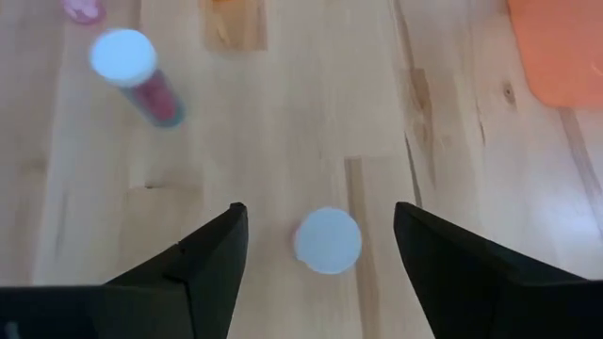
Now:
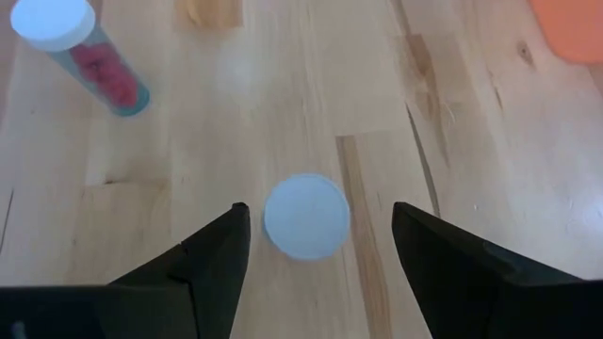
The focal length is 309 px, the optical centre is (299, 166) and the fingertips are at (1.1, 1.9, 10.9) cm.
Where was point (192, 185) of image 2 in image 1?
[221, 193]
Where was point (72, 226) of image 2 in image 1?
[118, 224]
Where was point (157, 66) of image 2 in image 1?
[190, 80]
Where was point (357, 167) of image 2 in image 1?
[361, 187]
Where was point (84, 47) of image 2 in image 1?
[147, 82]
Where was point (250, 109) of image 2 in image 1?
[271, 127]
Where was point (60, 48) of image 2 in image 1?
[131, 85]
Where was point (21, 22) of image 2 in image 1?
[100, 63]
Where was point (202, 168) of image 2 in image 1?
[229, 178]
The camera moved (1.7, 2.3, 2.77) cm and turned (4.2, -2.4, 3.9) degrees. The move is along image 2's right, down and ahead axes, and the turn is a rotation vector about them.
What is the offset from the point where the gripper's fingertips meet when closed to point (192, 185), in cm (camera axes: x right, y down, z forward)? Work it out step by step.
Same point in image 1: (221, 193)
Lens distortion: small
Without the rotation = (221, 193) rotated by (-4.2, 2.4, -3.9) degrees = (237, 220)
Disparity in x = 237 - 192 = 45 px
Pixels from centre = 237 - 299 = -62 px
Depth = (focal length * move right - pixels from centre * move ahead) / disparity = (309 * 1.7 - (-62) * 2.77) / 45 = (525.3 - (-171.74)) / 45 = 697.04 / 45 = 15.5 cm
Right of the camera = (x - centre x) * depth / focal length = (192 - 299) * 15.5 / 309 = -5.4 cm
Down from the camera = (y - centre y) * depth / focal length = (185 - 166) * 15.5 / 309 = 1.0 cm
From the fingertips = (right, down, depth) - fingertips = (-5.4, 1.0, 15.5) - (1.1, 1.9, 10.9) = (-6.5, -0.9, 4.6) cm
Is that point where the fingertips would close? no
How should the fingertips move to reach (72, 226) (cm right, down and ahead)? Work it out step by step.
Same point in image 1: (118, 224)
Lens distortion: small
Without the rotation = (118, 224) rotated by (-4.2, 2.4, -3.9) degrees = (137, 258)
Disparity in x = 137 - 72 = 65 px
Pixels from centre = 137 - 299 = -162 px
Depth = (focal length * move right - pixels from centre * move ahead) / disparity = (309 * 1.7 - (-162) * 2.77) / 65 = (525.3 - (-448.74)) / 65 = 974.04 / 65 = 15.0 cm
Right of the camera: about -11.2 cm
Down from the camera: about 3.0 cm
From the fingertips = (right, down, depth) - fingertips = (-11.2, 3.0, 15.0) - (1.1, 1.9, 10.9) = (-12.3, 1.1, 4.1) cm
Is that point where the fingertips would close? no
